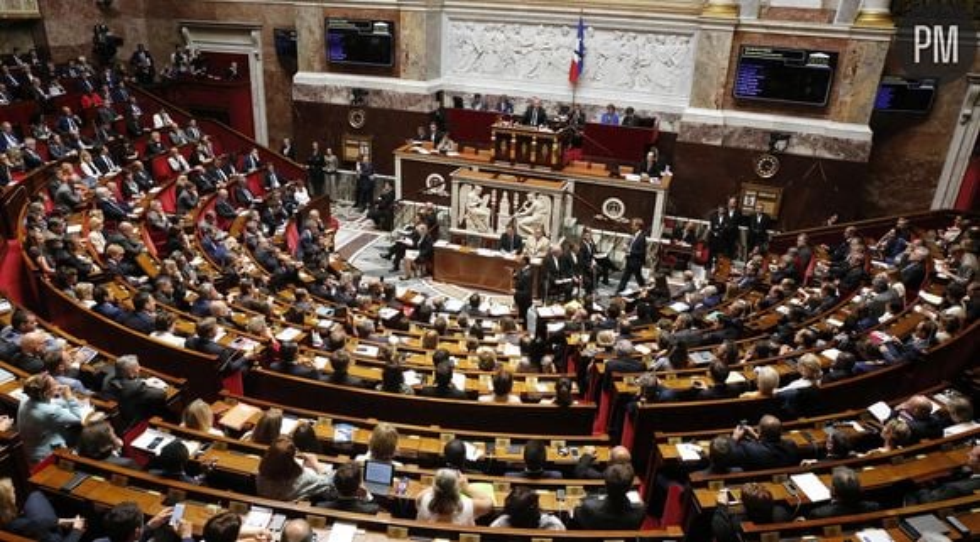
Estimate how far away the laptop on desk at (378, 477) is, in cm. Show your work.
Edge pixels: (378, 461), (378, 494)
True span ≈ 22.5 cm
Span in the image = 494 − 461 = 33 px
Focal length ≈ 670 px
Depth = focal length × true span ÷ span in the image = 670 × 22.5 ÷ 33 = 456.8 cm
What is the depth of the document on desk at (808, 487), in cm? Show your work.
Edge pixels: (798, 473), (825, 500)
True span ≈ 27.1 cm
Span in the image = √((825 − 798)² + (500 − 473)²) = 38 px
Depth = focal length × true span ÷ span in the image = 670 × 27.1 ÷ 38 = 477.8 cm
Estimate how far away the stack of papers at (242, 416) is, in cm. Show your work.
Edge pixels: (223, 426), (254, 406)
True span ≈ 30.6 cm
Span in the image = √((254 − 223)² + (426 − 406)²) = 37 px
Depth = focal length × true span ÷ span in the image = 670 × 30.6 ÷ 37 = 554.1 cm
